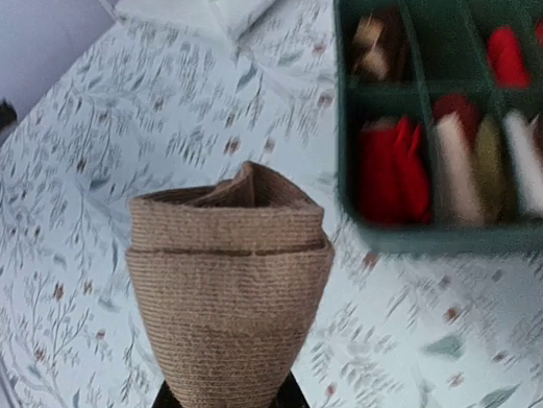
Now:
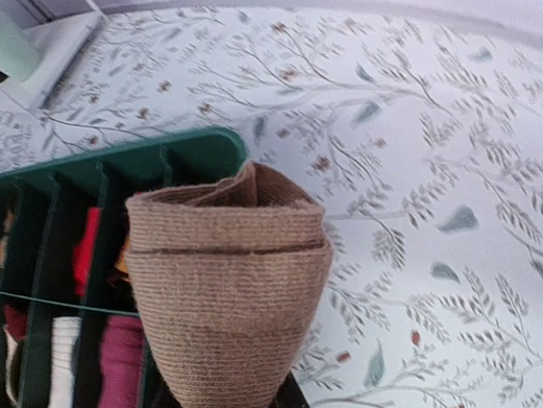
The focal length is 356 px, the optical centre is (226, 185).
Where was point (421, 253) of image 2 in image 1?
out of view
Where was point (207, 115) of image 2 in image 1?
hidden
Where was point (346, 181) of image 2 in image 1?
out of view
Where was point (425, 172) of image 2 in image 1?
out of view
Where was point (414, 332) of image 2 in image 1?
out of view
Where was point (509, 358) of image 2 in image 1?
out of view
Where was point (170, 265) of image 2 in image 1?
moved
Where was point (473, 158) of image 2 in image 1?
out of view
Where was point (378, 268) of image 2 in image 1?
out of view
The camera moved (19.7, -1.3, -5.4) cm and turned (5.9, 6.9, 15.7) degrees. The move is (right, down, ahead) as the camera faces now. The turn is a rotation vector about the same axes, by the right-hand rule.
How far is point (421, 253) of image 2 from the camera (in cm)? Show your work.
Match in image 1: out of view, so can't triangulate
Depth ~ 21.9 cm
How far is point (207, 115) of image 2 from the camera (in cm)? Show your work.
Match in image 1: hidden, so can't triangulate
Depth ~ 35.0 cm
